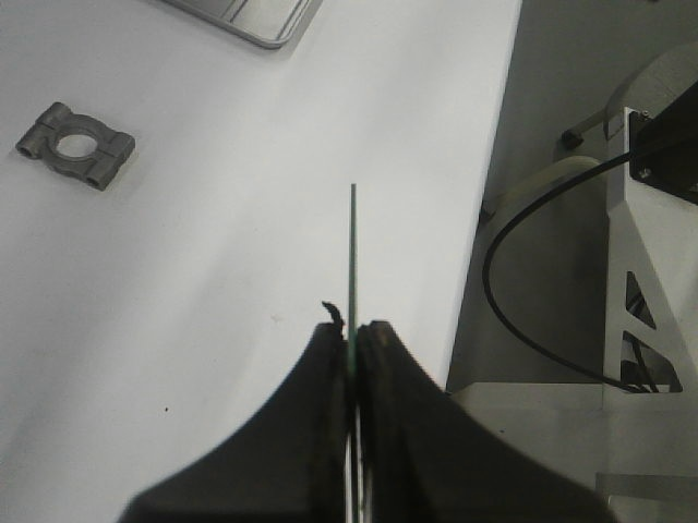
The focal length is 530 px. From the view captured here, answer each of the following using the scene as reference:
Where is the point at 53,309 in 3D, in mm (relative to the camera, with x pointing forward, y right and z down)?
(283, -155, 38)

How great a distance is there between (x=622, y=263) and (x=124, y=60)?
1.347ft

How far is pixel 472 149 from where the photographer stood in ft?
1.411

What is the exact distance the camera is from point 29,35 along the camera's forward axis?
35.8 cm

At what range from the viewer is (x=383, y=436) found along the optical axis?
85 millimetres

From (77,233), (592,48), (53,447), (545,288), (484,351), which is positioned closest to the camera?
(53,447)

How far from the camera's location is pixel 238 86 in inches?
15.36

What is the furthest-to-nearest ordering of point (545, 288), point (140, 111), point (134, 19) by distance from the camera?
point (545, 288)
point (134, 19)
point (140, 111)

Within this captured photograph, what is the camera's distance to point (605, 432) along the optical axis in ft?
1.511

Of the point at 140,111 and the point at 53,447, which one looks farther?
the point at 140,111

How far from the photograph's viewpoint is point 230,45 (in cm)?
40.6

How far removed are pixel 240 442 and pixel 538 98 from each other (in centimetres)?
181.7

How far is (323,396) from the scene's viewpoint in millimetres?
89

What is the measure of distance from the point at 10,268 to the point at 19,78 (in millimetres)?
132

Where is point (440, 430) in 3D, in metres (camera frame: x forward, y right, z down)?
(0.077, 0.013, 0.028)

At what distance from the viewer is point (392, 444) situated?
0.080 metres

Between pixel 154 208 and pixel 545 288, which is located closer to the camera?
pixel 154 208

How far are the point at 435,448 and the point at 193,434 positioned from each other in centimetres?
23.4

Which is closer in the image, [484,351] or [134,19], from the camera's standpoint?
[134,19]

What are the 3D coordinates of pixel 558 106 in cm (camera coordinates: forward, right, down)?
(172.7, 67.1, -42.1)

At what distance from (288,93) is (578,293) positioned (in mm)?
1204

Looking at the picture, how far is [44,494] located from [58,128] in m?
0.200

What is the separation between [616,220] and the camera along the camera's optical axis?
44.5cm
